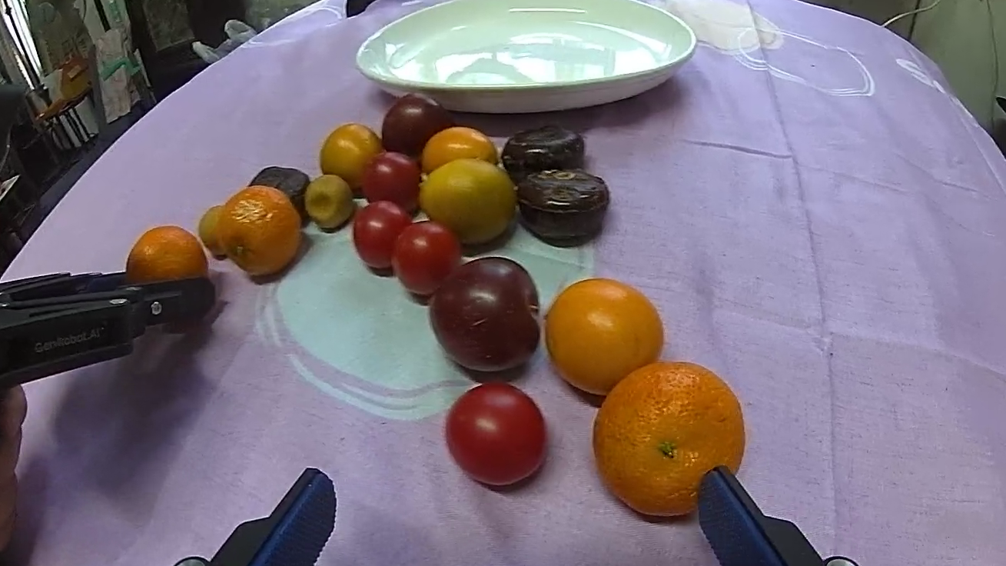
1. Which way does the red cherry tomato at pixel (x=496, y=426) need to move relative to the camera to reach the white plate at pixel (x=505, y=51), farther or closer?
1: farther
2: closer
1: farther
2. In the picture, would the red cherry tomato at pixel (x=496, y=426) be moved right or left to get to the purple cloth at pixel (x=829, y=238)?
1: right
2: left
1: right
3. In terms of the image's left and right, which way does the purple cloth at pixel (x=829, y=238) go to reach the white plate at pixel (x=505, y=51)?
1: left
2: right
1: left
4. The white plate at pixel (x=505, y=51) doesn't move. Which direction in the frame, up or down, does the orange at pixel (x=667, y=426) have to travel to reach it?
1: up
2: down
1: up
